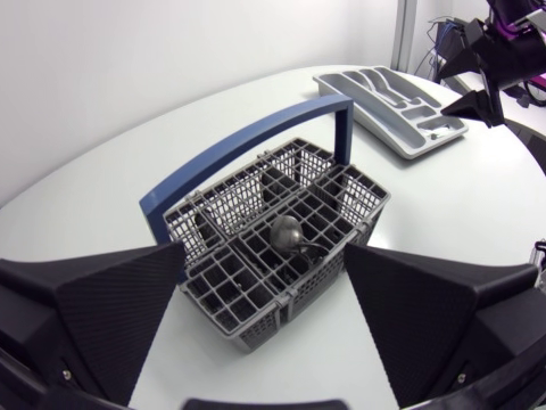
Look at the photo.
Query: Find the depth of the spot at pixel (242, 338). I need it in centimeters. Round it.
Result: 21 centimetres
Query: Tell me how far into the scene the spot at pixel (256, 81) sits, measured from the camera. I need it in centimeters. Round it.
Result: 75 centimetres
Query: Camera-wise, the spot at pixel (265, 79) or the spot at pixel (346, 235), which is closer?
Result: The spot at pixel (346, 235)
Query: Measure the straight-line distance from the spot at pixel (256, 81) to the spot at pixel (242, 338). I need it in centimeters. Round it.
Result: 74 centimetres
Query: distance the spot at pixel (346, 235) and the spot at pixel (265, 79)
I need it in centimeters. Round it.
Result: 69 centimetres
